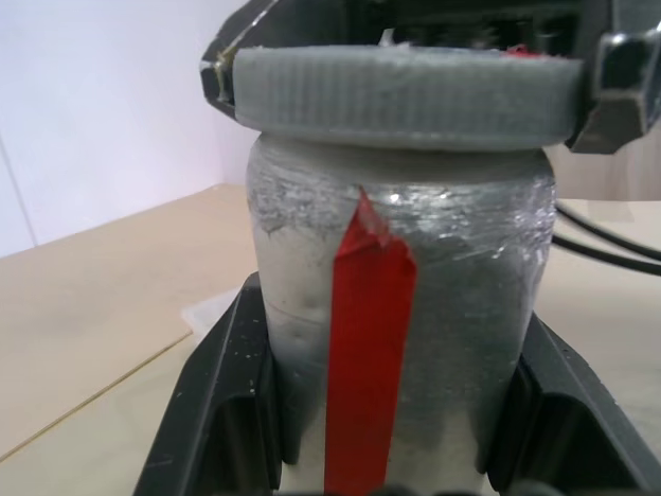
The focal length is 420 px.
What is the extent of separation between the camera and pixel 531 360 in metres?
0.063

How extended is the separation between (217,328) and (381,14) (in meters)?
0.072

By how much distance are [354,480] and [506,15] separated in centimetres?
8.9

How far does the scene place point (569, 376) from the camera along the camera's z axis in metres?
0.060

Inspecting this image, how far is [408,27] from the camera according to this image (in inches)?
3.52

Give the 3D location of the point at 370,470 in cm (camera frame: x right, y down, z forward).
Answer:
(0.6, 3.4, 6.3)

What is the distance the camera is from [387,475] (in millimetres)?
65

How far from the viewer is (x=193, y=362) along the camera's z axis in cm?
6.4

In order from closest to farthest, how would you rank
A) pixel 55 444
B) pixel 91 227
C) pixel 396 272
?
1. pixel 396 272
2. pixel 55 444
3. pixel 91 227

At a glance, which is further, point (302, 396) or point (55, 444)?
point (55, 444)

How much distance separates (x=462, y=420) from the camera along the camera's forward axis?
62 mm

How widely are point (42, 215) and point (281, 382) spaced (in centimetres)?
60.0

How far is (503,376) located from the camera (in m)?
0.061

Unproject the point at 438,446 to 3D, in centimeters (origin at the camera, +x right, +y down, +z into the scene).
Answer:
(1.6, 3.0, 6.3)

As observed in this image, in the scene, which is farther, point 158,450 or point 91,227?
point 91,227

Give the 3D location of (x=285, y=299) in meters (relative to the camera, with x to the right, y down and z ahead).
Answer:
(-0.006, 0.007, 0.060)

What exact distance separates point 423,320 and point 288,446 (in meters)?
0.034

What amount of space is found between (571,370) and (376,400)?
30 mm

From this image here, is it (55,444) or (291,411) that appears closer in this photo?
(291,411)

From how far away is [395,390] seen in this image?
0.057 meters

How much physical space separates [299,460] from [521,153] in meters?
0.059

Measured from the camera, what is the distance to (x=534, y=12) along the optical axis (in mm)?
78

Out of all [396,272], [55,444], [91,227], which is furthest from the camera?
[91,227]
